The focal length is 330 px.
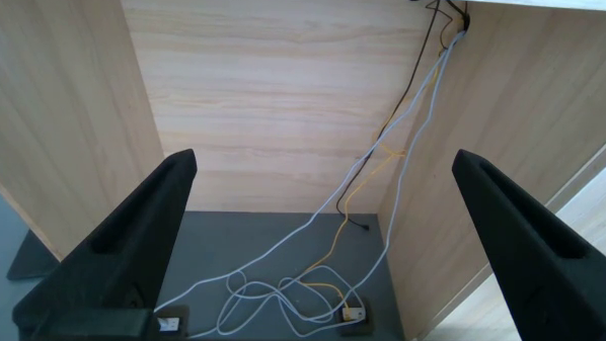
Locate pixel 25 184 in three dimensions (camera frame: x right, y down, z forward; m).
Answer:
(-0.352, 0.018, 0.440)

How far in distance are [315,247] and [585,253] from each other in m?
1.088

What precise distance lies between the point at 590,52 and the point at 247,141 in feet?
2.497

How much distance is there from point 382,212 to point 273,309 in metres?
0.486

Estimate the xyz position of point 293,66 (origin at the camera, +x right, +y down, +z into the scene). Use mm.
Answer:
(-23, -251, 838)

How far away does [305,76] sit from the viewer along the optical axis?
0.858 meters

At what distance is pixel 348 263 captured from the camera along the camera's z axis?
1.118 m

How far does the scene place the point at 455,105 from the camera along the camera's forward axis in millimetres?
772

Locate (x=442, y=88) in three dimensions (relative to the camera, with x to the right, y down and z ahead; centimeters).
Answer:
(33.6, -19.6, 83.0)

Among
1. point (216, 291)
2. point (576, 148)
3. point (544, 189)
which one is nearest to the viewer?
point (576, 148)

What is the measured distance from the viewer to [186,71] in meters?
0.834

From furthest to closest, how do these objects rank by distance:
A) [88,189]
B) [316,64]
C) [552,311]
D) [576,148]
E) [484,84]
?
[316,64] > [484,84] > [88,189] > [576,148] > [552,311]

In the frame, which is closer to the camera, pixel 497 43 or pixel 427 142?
pixel 497 43

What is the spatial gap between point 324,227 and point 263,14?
28.20 inches

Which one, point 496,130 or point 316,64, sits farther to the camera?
point 316,64

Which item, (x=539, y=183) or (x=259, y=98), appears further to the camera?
(x=259, y=98)

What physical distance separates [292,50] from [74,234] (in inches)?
22.61

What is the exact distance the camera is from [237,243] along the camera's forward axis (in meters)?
1.134

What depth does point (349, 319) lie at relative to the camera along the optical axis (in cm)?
100.8

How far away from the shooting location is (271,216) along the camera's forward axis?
3.968 feet

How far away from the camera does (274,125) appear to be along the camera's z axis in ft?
3.148

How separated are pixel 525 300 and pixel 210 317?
102.8cm

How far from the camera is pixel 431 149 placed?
0.872m
